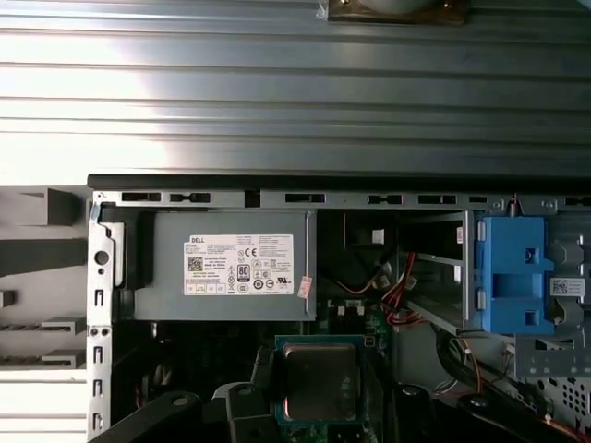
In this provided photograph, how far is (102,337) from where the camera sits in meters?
0.244

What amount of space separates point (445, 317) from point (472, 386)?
0.387 feet

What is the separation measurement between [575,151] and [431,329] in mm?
272

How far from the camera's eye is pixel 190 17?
42.4cm

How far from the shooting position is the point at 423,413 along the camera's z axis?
0.323ft

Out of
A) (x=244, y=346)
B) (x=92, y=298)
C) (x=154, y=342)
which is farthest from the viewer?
(x=244, y=346)

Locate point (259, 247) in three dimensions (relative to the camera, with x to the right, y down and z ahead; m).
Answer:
(-0.025, 0.014, 0.262)

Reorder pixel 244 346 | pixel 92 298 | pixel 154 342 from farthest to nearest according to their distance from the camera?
pixel 244 346 → pixel 154 342 → pixel 92 298

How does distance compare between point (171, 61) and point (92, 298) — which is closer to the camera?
point (92, 298)

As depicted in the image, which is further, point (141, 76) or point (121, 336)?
point (141, 76)

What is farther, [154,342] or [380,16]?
[380,16]

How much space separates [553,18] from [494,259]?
0.364 meters

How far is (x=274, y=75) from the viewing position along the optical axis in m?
0.424

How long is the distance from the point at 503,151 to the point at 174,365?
43.0 cm

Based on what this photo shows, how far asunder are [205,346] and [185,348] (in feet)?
0.075

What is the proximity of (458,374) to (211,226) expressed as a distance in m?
0.295

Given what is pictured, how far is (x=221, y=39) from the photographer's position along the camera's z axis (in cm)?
42.4

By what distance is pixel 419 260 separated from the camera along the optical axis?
411mm

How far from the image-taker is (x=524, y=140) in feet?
1.398

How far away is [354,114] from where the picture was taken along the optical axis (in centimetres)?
42.4

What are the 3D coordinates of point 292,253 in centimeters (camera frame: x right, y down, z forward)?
(-0.1, 1.8, 26.3)

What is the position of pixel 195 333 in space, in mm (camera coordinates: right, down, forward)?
(-108, 116, 401)

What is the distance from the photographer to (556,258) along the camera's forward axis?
0.263 m
